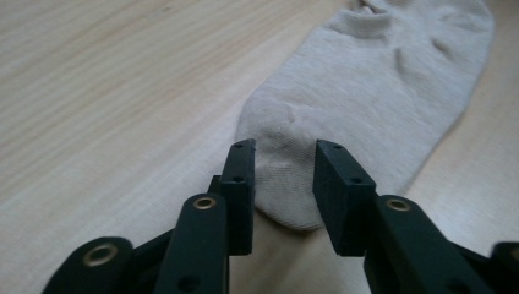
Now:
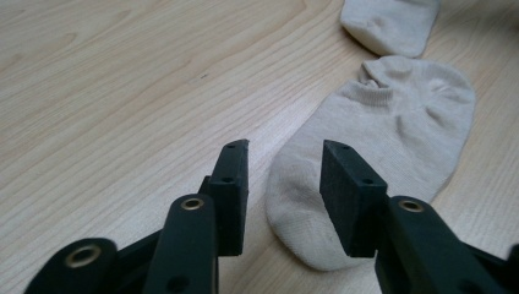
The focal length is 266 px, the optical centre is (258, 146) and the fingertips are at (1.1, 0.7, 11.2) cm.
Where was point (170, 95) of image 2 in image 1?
[124, 31]
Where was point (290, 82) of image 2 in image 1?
[269, 14]
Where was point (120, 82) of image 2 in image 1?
[67, 17]
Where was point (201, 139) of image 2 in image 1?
[158, 79]
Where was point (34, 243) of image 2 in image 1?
out of view
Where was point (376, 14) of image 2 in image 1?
out of view
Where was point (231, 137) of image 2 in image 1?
[194, 79]
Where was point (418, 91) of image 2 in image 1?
[423, 19]
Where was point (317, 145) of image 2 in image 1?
[298, 85]
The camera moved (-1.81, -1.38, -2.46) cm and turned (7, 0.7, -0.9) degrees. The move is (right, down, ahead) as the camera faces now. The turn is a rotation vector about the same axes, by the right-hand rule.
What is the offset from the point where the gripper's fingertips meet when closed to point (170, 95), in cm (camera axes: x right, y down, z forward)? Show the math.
In image 1: (124, 31)
Lens distortion: small
Corrected for the turn = (124, 31) rotated by (-7, -0.7, 0.9) degrees = (127, 65)
Shift in x = 127 − 170 = -43 px
Pixels from centre = 127 − 258 = -131 px
Depth = (focal length × move right − pixels from centre × move ahead) / shift = (266 × (-1.81) − (-131) × (-2.46)) / (-43) = (-481.46 − 322.26) / (-43) = -803.72 / (-43) = 18.7 cm
Right of the camera = (x − centre x) × depth / focal length = (170 − 258) × 18.7 / 266 = -6.2 cm
Down from the camera = (y − centre y) × depth / focal length = (95 − 146) × 18.7 / 266 = -3.6 cm
Offset = (right, down, depth) − fingertips = (-6.2, -3.6, 18.7) − (1.1, 0.7, 11.2) = (-7.3, -4.3, 7.5) cm
Between the fingers? no
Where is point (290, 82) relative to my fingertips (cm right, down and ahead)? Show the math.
In image 1: (269, 14)
Lens distortion: small
Corrected for the turn = (269, 14) rotated by (-7, -0.7, 0.9) degrees = (267, 53)
Shift in y = 53 − 82 = -29 px
Pixels from centre = 53 − 146 = -93 px
Depth = (focal length × move down − pixels from centre × move ahead) / shift = (266 × (-1.38) − (-93) × (-2.46)) / (-29) = (-367.08 − 228.78) / (-29) = -595.86 / (-29) = 20.5 cm
Right of the camera = (x − centre x) × depth / focal length = (290 − 258) × 20.5 / 266 = 2.5 cm
Down from the camera = (y − centre y) × depth / focal length = (82 − 146) × 20.5 / 266 = -4.9 cm
Offset = (right, down, depth) − fingertips = (2.5, -4.9, 20.5) − (1.1, 0.7, 11.2) = (1.4, -5.6, 9.3) cm
Between the fingers? no
